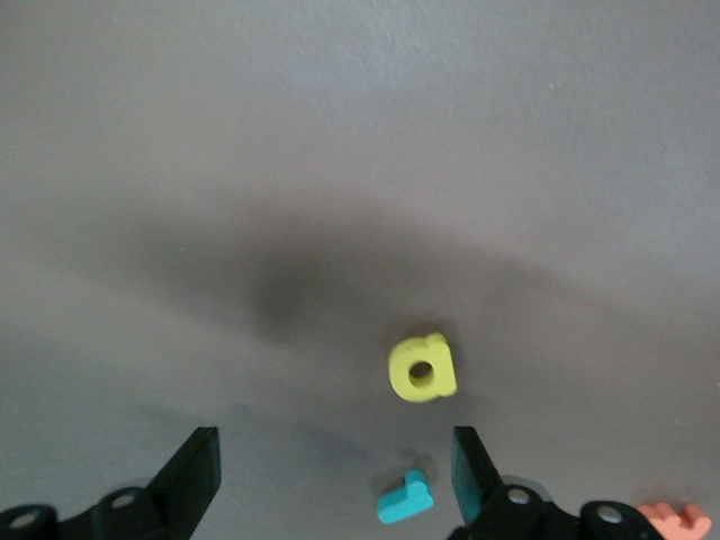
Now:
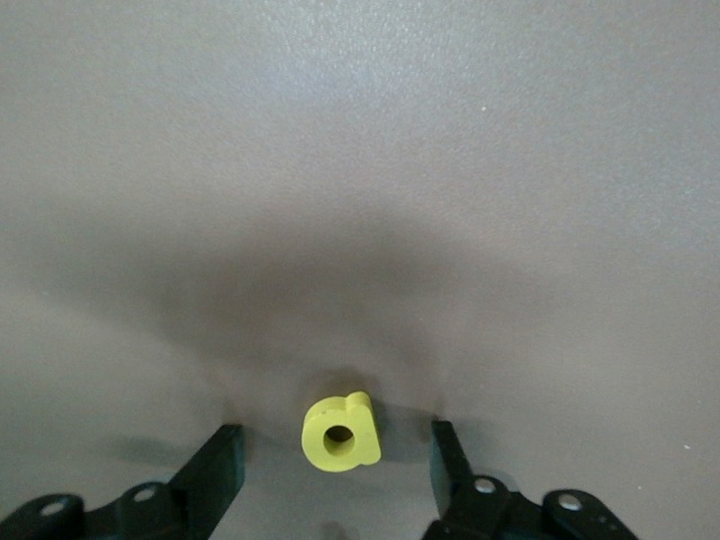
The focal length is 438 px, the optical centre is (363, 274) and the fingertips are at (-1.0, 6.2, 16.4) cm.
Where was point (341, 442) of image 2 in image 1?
[424, 375]
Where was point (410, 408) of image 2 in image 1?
[480, 348]
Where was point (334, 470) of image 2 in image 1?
[416, 401]
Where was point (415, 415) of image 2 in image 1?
[486, 353]
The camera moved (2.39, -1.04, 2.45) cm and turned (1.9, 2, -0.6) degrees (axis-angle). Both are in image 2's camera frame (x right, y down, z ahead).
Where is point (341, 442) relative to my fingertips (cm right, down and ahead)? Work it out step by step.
Same point in image 1: (424, 375)
Lens distortion: small
Without the rotation = (424, 375) rotated by (-1.9, -2, 0.6) degrees = (408, 391)
Disparity in x = 408 - 341 = 67 px
Pixels from centre = 408 - 363 = 45 px
Depth = (focal length * move right - pixels from centre * move ahead) / disparity = (438 * 2.39 - 45 * 2.45) / 67 = (1046.82 - 110.25) / 67 = 936.57 / 67 = 14.0 cm
Right of the camera = (x - centre x) * depth / focal length = (341 - 363) * 14.0 / 438 = -0.7 cm
Down from the camera = (y - centre y) * depth / focal length = (442 - 274) * 14.0 / 438 = 5.4 cm
Offset = (right, down, depth) - fingertips = (-0.7, 5.4, 14.0) - (-1.0, 6.2, 16.4) = (0.3, -0.8, -2.4) cm
Would the fingertips close on that exact spot? maybe
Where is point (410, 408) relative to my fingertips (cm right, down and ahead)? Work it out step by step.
Same point in image 1: (480, 348)
Lens distortion: small
Without the rotation = (480, 348) rotated by (-1.9, -2, 0.6) degrees = (464, 363)
Disparity in x = 464 - 410 = 54 px
Pixels from centre = 464 - 363 = 101 px
Depth = (focal length * move right - pixels from centre * move ahead) / disparity = (438 * 2.39 - 101 * 2.45) / 54 = (1046.82 - 247.45) / 54 = 799.37 / 54 = 14.8 cm
Right of the camera = (x - centre x) * depth / focal length = (410 - 363) * 14.8 / 438 = 1.6 cm
Down from the camera = (y - centre y) * depth / focal length = (408 - 274) * 14.8 / 438 = 4.5 cm
Offset = (right, down, depth) - fingertips = (1.6, 4.5, 14.8) - (-1.0, 6.2, 16.4) = (2.6, -1.7, -1.6) cm
Would the fingertips close on that exact spot? maybe
